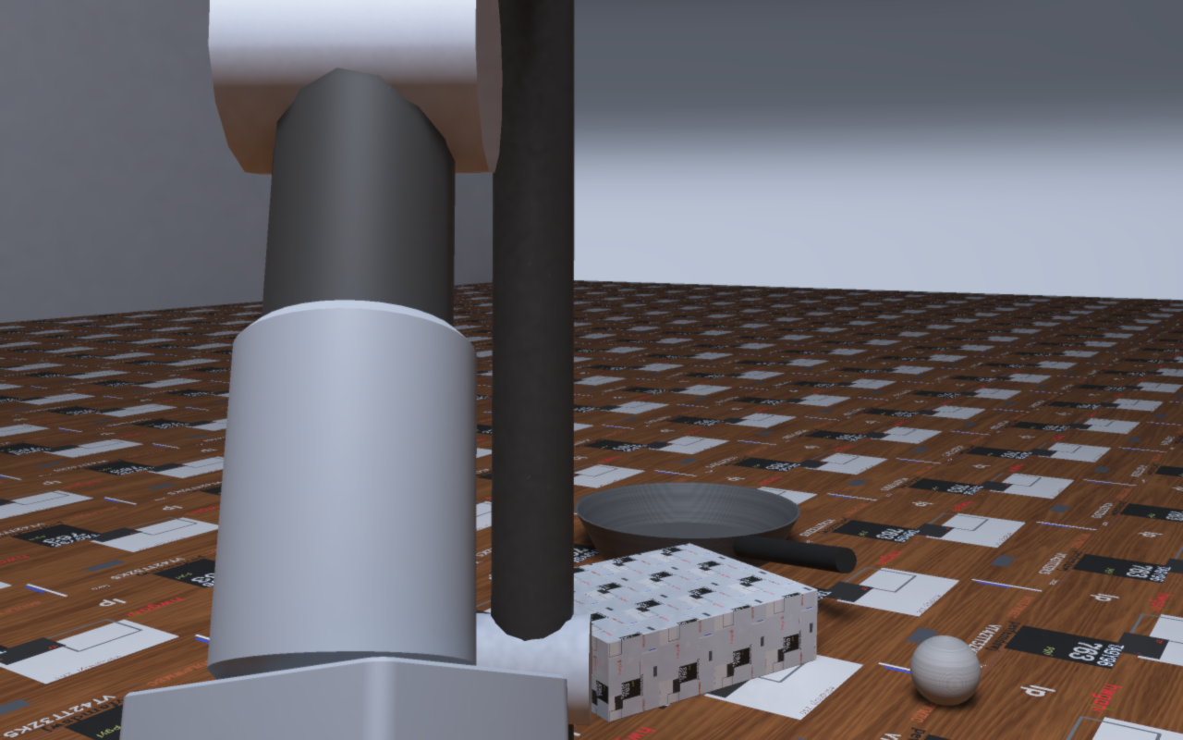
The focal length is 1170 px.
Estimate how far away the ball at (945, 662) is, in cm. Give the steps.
Physical span ≈ 4.8 cm
Opposite edges: (945, 635), (945, 705)
Span in pixels = 705 - 635 = 70 px
Depth = focal length × physical span / span in pixels = 1170 × 4.8 / 70 = 80.2 cm
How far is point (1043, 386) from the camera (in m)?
2.409
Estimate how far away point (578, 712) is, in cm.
54.3
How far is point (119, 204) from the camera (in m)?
4.331
